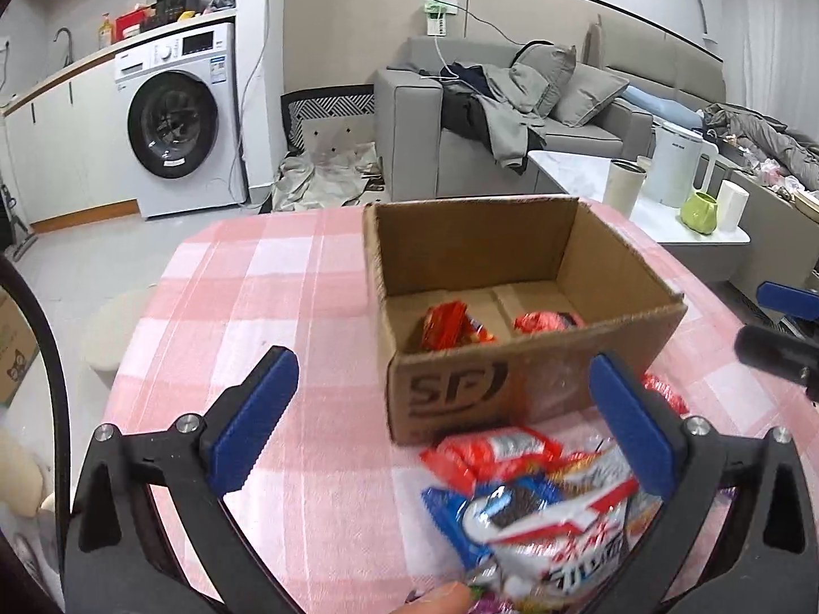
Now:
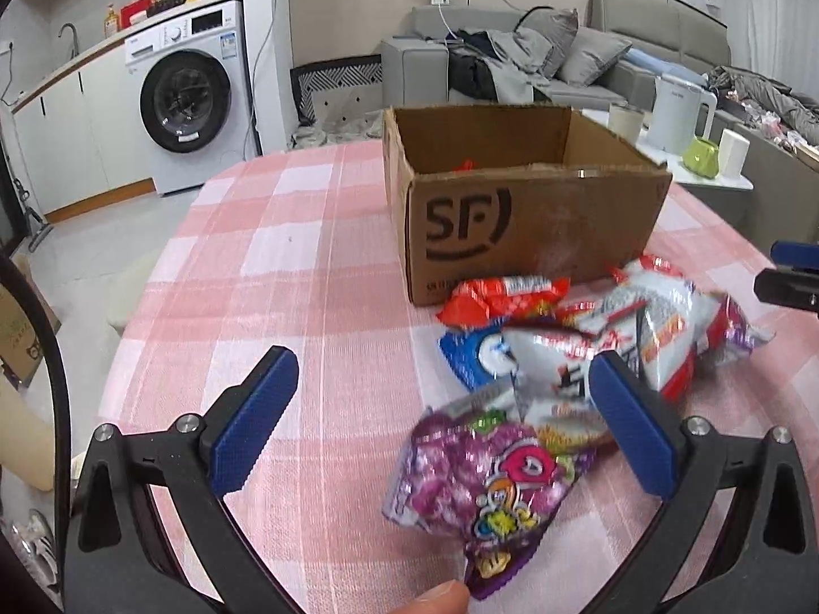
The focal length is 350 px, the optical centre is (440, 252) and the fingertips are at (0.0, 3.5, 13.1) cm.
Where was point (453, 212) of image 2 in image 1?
[441, 383]
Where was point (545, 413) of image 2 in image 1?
[524, 592]
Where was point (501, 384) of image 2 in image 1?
[483, 566]
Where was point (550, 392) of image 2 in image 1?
[531, 581]
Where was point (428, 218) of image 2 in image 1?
[412, 389]
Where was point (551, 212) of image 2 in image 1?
[550, 370]
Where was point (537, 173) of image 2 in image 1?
[538, 342]
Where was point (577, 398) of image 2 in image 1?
[556, 589]
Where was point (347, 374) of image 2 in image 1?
[328, 517]
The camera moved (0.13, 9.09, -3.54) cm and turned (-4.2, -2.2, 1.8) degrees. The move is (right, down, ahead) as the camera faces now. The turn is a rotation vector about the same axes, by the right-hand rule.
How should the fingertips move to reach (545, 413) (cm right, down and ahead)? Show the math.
Match in image 1: (524, 592)
Lens distortion: too large to triangulate
Depth ≈ 16.7 cm
Right of the camera ≈ 5.6 cm
Down from the camera ≈ 8.6 cm
Offset = (right, down, depth) − fingertips = (5.6, 8.6, 16.7) − (0.0, 3.5, 13.1) = (5.6, 5.1, 3.6) cm
Between the fingers? no
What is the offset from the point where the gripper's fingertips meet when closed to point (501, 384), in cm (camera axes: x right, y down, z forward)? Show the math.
Match in image 1: (483, 566)
Lens distortion: too large to triangulate
Depth ≈ 18.1 cm
Right of the camera ≈ 3.4 cm
Down from the camera ≈ 7.3 cm
Offset = (right, down, depth) − fingertips = (3.4, 7.3, 18.1) − (0.0, 3.5, 13.1) = (3.4, 3.8, 5.0) cm
Between the fingers? no
